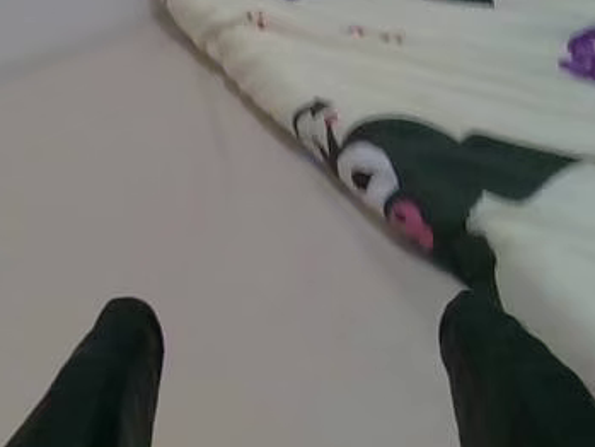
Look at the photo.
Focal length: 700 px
Question: Check the photo: how much farther is point x=300, y=21 than point x=21, y=253? [meters]
Answer: 0.159 m

Question: is the camera less than 0.2 m away from point x=236, y=265
Answer: No

Question: is point x=568, y=244 nearer to camera compared to point x=295, y=135
Answer: Yes

Question: how far away is point x=300, y=21 from point x=21, y=253
[meters]
Answer: 0.342 m

Question: From the camera's point of view, is point x=410, y=12 or point x=138, y=316 farther away?
Answer: Point x=410, y=12

